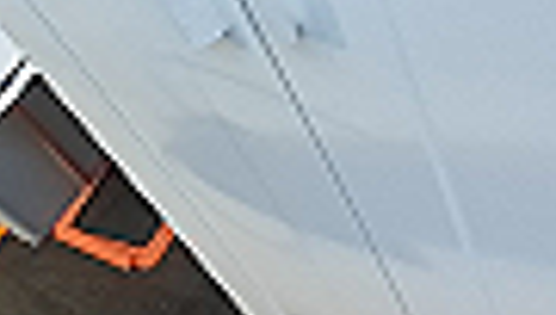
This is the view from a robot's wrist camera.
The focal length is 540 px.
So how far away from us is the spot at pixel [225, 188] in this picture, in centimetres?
71.3
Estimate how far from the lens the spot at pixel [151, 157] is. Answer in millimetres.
746
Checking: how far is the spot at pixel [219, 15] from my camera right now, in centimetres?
43.2
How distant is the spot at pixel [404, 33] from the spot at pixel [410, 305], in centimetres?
46.4
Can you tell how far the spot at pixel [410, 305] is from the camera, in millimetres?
741
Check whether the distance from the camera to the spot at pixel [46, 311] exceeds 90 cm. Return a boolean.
True
